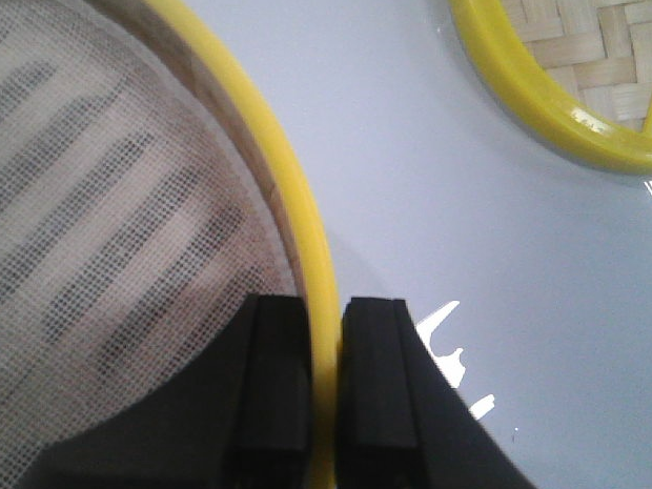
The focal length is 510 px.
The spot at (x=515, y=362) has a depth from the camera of 25 cm.
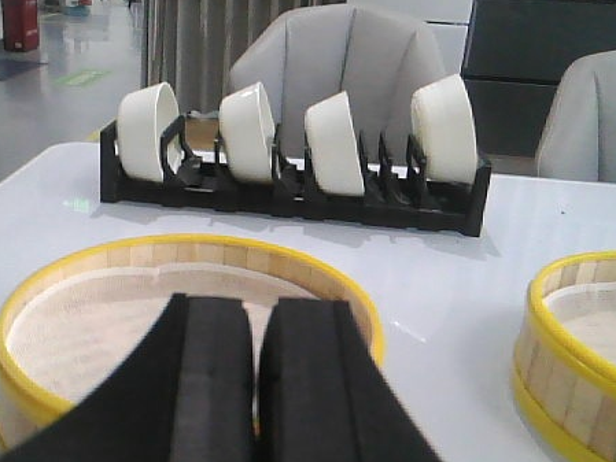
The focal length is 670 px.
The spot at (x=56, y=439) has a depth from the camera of 7 cm.
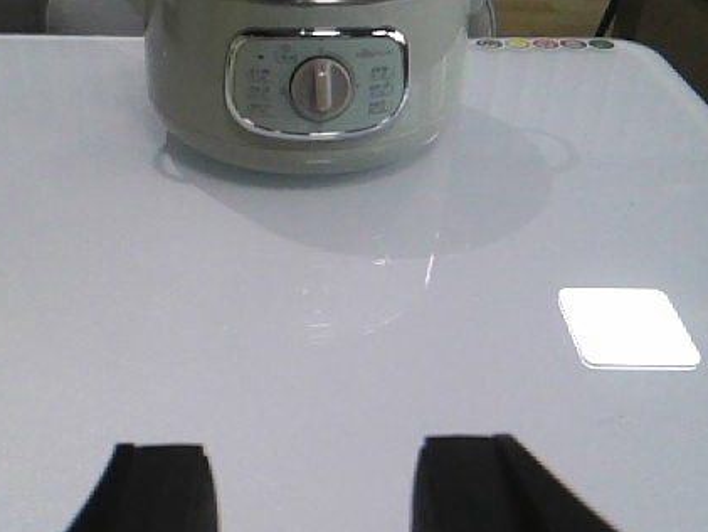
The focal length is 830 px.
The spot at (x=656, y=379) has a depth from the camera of 46 cm.
